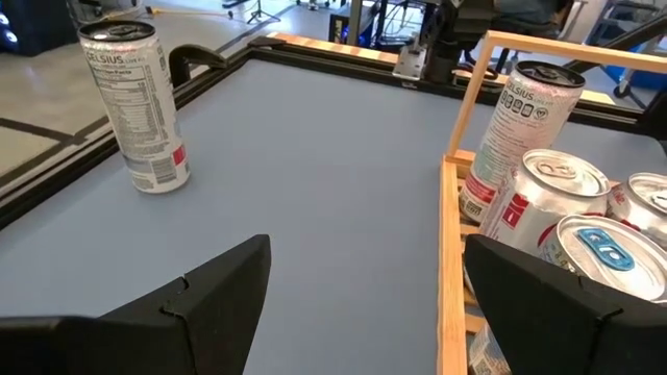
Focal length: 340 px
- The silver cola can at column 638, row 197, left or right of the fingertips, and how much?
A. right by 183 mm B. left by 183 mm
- A
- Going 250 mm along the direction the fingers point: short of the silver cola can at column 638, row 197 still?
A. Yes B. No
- B
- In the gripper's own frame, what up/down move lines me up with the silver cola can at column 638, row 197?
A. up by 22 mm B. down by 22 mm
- B
